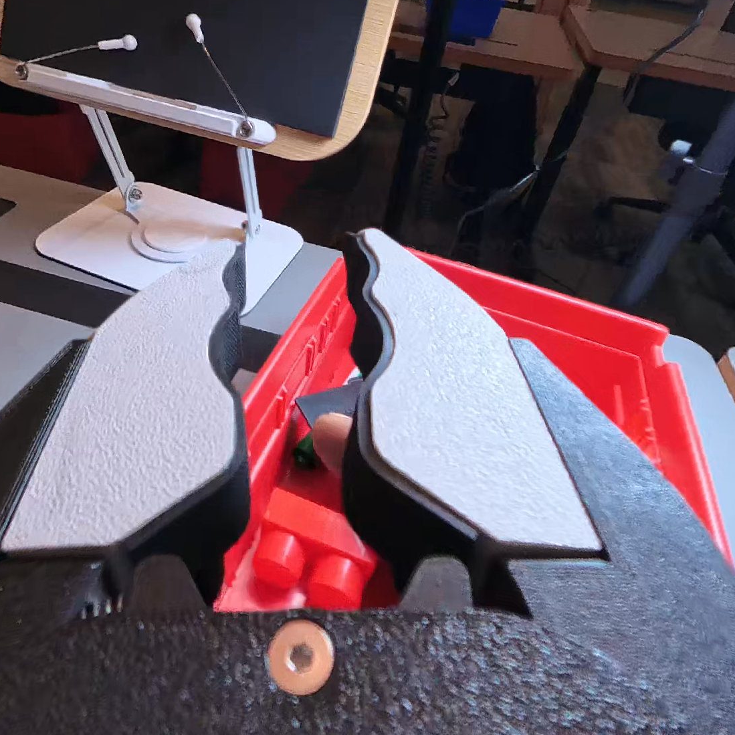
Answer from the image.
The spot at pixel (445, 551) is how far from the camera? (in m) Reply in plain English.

The camera is 0.07m from the spot at pixel (445, 551).

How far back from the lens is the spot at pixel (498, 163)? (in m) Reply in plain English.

About 1.99m from the camera.

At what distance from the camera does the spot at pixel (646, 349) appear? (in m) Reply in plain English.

I'd say 0.38m.

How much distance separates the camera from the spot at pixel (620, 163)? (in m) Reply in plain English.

The camera is 2.82m from the spot at pixel (620, 163).

